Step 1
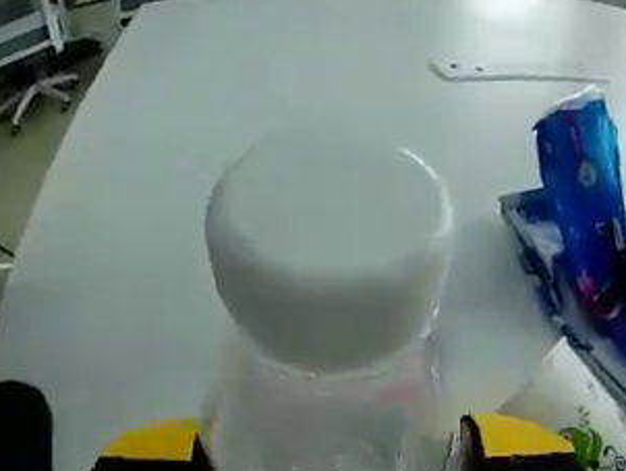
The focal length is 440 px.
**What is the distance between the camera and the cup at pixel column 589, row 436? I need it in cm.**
Approximately 13.2 cm.

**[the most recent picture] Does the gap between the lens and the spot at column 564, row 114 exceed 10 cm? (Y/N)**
Y.

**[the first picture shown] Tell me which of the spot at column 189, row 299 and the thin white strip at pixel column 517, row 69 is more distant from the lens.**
The thin white strip at pixel column 517, row 69.

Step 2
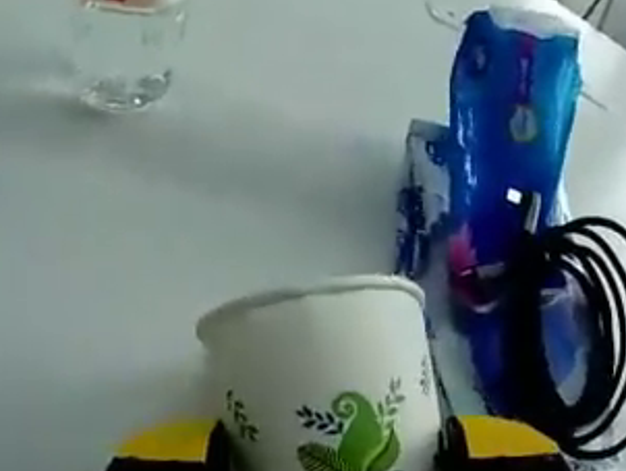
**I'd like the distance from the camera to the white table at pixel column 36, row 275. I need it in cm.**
Approximately 14.0 cm.

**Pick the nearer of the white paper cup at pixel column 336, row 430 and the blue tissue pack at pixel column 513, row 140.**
The white paper cup.

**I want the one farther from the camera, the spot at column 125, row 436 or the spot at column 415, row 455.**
The spot at column 125, row 436.

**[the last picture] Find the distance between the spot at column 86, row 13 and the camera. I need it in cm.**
Approximately 15.2 cm.

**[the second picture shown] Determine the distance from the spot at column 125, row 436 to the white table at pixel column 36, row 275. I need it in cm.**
Approximately 6.8 cm.

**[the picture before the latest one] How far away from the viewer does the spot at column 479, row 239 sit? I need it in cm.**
Approximately 29.1 cm.

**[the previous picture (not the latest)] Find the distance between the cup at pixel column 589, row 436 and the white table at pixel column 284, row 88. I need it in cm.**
Approximately 43.9 cm.

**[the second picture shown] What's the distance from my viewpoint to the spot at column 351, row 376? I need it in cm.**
Approximately 8.9 cm.

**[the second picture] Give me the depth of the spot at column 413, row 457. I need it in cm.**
Approximately 8.8 cm.

